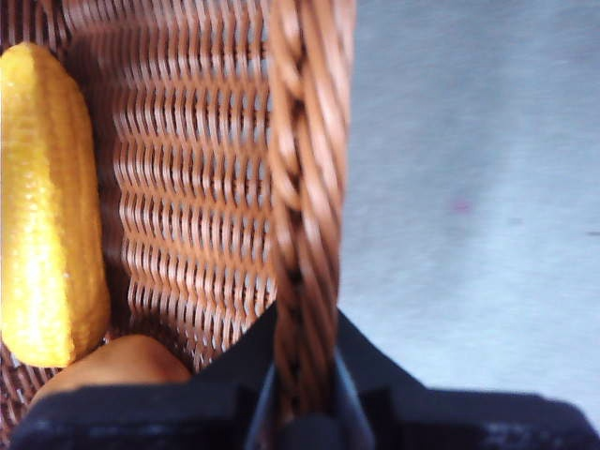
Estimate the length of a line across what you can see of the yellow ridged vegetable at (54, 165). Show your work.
True size ≈ 12.8 cm
Endpoints: (54, 57), (55, 365)
Size in the image = √((55 − 54)² + (365 − 57)²) = 308 px
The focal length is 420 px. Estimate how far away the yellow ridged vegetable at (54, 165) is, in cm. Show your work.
Depth = focal length × true size / size in the image = 420 × 12.8 / 308 = 17.5 cm
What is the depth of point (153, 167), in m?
0.181
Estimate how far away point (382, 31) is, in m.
0.302
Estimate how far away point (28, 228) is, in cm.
16.7
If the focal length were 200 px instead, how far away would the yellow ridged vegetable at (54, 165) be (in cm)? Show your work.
Depth = focal length × true size / size in the image = 200 × 12.8 / 308 = 8.3 cm
